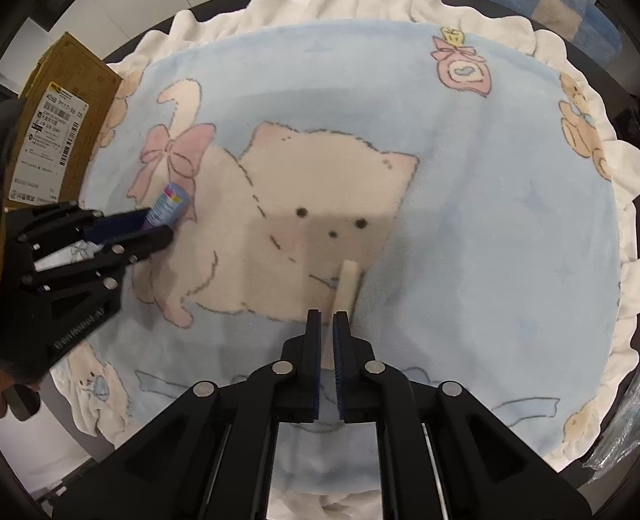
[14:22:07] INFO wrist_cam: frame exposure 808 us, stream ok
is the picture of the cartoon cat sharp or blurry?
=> sharp
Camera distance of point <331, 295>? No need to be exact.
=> Maybe 152 millimeters.
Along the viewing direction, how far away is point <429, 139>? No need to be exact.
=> 149 millimeters, roughly.
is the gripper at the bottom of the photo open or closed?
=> nearly closed, just a narrow gap
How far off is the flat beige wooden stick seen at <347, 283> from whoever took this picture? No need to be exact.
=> It's 149 millimeters away.
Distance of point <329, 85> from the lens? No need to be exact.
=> 161 millimeters from the camera.
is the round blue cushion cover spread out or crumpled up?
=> it's spread out mostly flat.
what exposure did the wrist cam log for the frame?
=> 808 us
